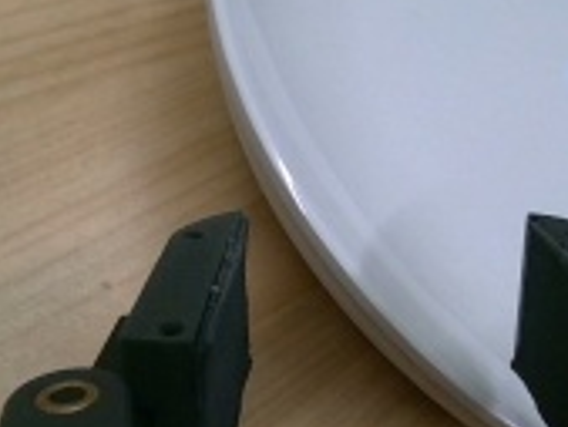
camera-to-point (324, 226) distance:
11 centimetres
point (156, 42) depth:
16 centimetres
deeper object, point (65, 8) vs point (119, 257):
point (65, 8)
